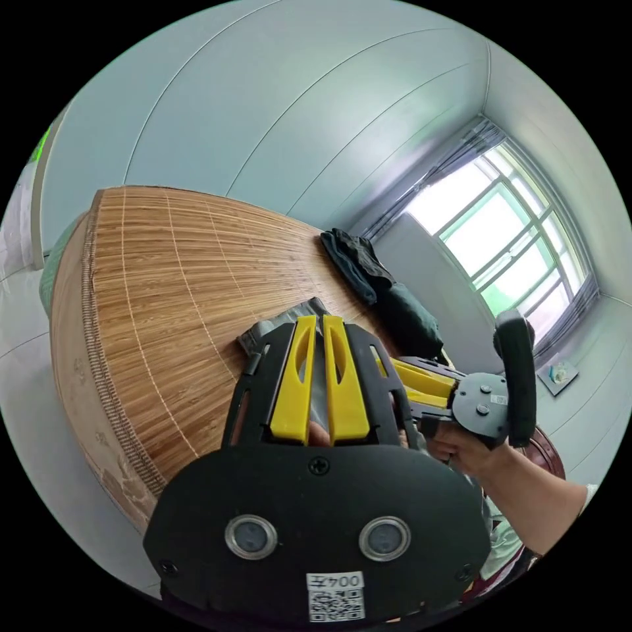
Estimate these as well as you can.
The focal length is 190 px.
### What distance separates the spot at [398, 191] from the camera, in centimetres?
About 211.2cm.

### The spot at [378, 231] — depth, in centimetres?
About 240.7cm.

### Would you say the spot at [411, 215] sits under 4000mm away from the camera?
Yes.

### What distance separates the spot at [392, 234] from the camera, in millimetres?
About 2336mm.

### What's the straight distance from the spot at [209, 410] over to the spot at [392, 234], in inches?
About 109.9in.

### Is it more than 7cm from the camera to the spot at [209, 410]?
Yes.

